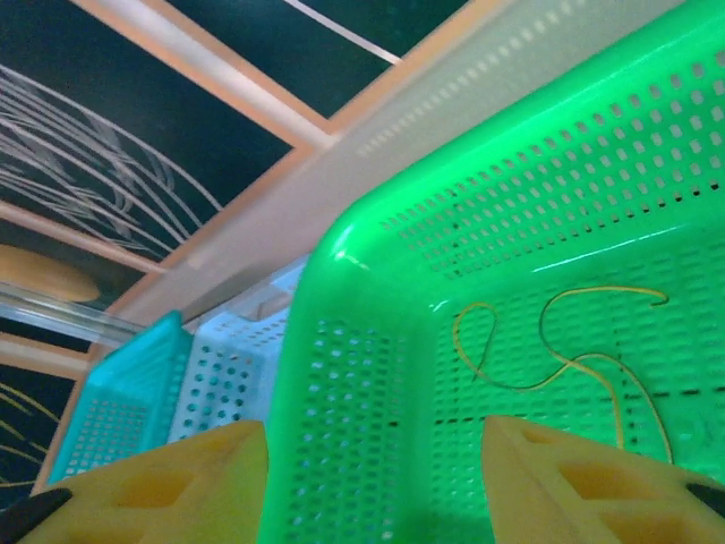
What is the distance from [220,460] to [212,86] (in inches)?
12.15

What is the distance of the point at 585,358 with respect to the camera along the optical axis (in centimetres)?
23.2

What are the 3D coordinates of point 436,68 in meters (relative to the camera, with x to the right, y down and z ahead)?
(0.048, -0.135, 0.288)

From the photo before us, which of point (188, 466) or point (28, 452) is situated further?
point (28, 452)

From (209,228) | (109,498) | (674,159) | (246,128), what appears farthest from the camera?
(209,228)

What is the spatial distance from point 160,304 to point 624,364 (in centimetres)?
65.1

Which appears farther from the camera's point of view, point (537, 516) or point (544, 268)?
point (544, 268)

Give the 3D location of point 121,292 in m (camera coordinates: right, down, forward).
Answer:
(-0.362, 0.024, 0.670)

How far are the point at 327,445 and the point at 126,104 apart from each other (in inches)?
11.54

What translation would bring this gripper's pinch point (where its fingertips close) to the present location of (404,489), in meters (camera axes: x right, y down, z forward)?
(0.025, 0.098, 0.184)

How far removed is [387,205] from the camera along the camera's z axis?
26.5 centimetres

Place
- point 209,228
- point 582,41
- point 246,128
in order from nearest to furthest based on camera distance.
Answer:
point 582,41, point 246,128, point 209,228

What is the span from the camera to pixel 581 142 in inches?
7.94

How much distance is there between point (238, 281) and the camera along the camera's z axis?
0.59m

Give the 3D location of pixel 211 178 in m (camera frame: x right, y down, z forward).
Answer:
(-0.139, -0.090, 0.411)

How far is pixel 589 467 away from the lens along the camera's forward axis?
0.231 feet

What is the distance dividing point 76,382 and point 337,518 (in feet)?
2.16

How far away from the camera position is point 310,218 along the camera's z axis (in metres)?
0.45

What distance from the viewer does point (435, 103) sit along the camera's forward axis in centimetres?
31.1

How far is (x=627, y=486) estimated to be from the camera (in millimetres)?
66

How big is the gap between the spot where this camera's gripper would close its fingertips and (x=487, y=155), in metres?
0.17

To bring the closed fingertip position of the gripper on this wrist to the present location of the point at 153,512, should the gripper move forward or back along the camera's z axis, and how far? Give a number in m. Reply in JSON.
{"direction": "back", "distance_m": 0.034}

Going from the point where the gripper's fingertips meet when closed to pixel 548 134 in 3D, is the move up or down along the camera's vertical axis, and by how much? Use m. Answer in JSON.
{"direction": "up", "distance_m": 0.099}

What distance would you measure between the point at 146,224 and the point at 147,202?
1.92 inches

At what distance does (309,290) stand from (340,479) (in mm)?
116

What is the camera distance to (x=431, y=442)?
28.7 cm

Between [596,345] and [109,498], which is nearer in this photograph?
[109,498]
